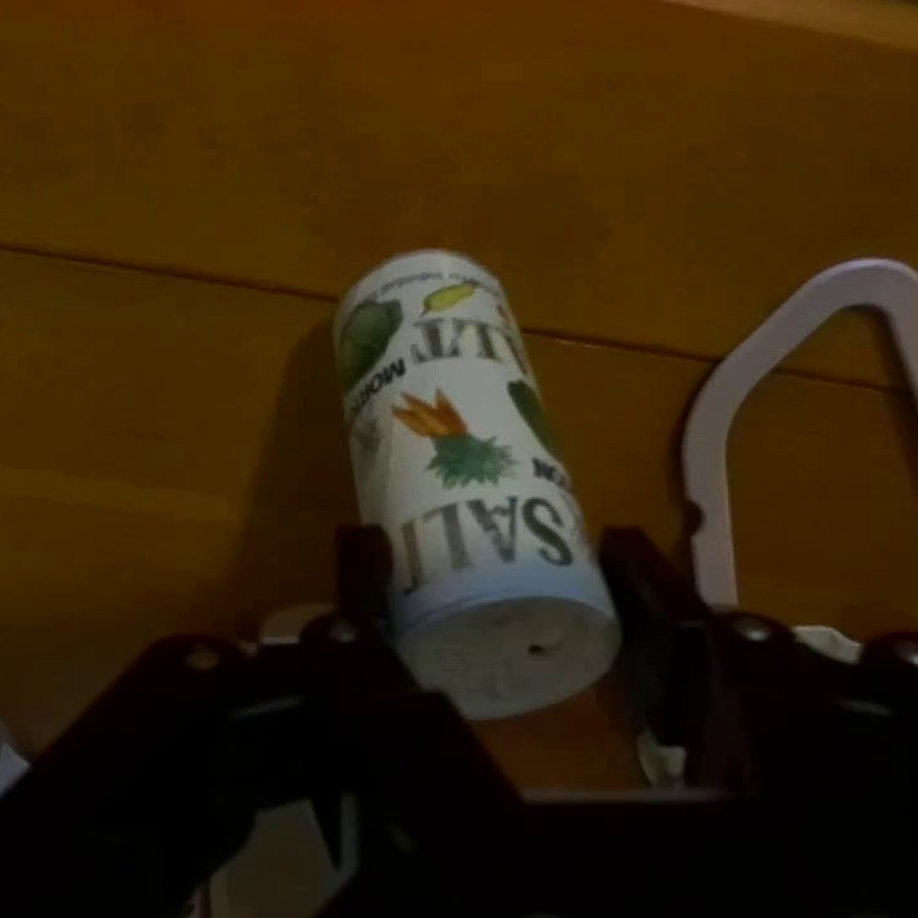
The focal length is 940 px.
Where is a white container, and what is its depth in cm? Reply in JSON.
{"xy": [502, 610], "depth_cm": 14.9}
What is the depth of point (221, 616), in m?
0.313
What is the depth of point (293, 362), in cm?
25.4
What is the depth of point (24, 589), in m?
0.309
